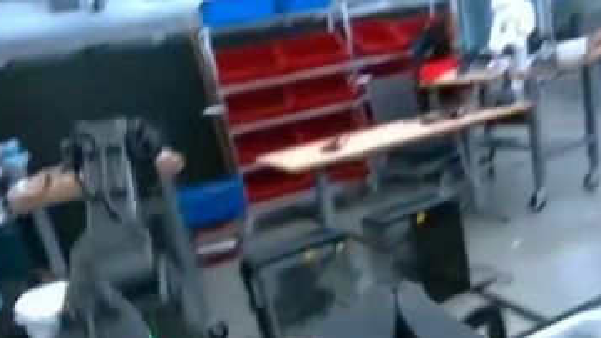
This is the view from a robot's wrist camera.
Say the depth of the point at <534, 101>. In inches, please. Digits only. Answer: 143.9
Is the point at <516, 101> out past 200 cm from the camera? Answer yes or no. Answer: Yes
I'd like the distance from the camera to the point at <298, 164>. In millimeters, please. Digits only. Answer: 3214
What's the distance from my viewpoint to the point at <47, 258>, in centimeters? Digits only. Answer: 257.2
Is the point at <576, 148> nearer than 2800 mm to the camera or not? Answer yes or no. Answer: No
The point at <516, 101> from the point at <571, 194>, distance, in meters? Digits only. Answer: 0.816
